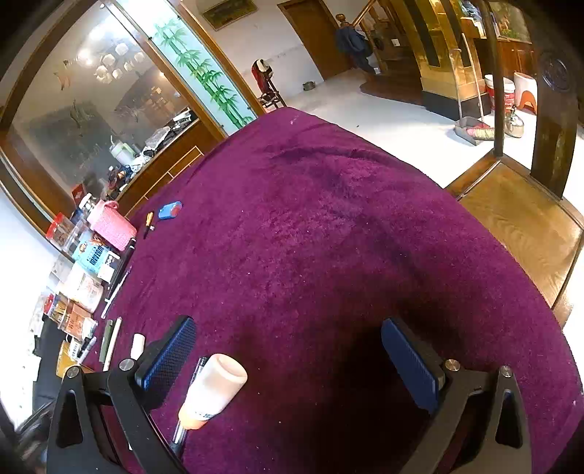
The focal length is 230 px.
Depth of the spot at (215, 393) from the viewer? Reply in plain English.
4.4 inches or so.
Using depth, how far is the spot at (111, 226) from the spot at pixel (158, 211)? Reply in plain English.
5.5 inches
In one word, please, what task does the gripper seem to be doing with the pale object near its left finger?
Grasping
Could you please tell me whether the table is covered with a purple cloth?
Yes, it is.
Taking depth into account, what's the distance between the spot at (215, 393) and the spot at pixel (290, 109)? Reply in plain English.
Best guess: 22.3 inches.
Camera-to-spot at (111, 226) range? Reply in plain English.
17.2 inches, roughly.
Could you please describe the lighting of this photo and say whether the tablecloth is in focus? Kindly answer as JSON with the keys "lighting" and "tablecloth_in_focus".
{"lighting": "bright indoor", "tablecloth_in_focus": true}
